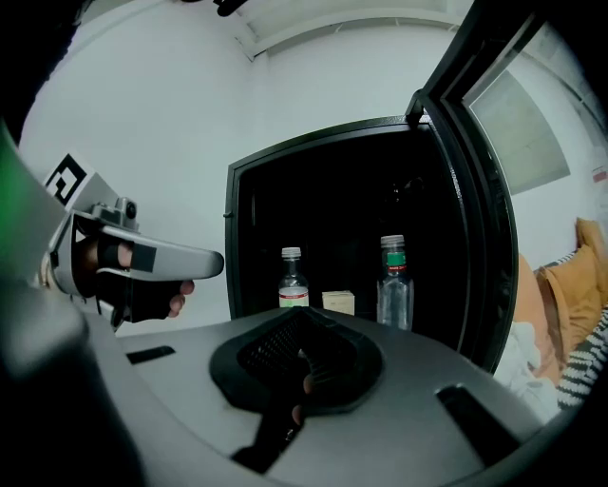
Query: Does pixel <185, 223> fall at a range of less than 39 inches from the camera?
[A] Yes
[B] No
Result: [A]
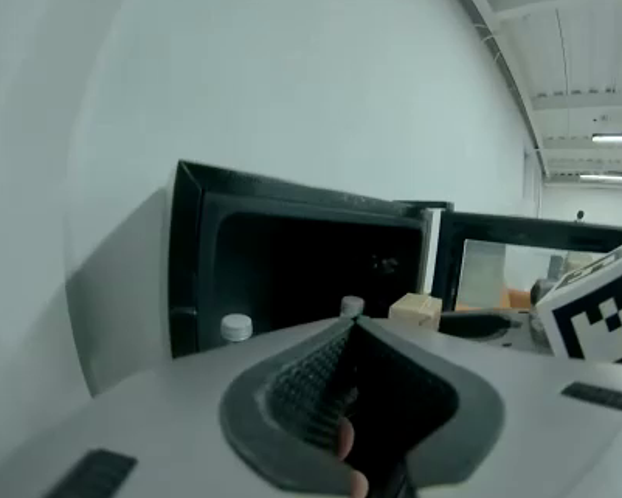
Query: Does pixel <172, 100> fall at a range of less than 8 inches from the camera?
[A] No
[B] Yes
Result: [A]
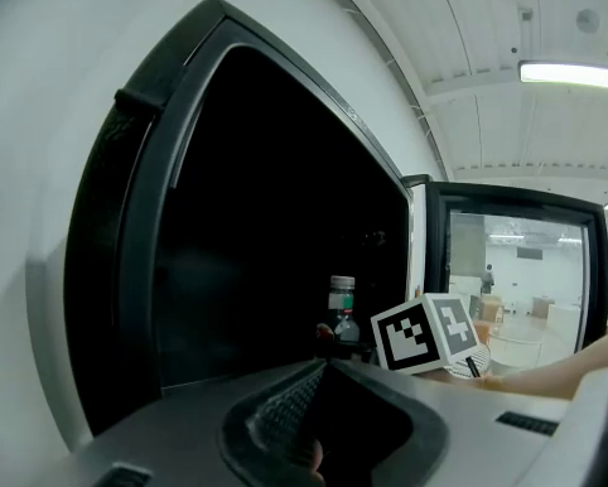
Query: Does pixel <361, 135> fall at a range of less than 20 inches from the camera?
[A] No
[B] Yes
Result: [B]
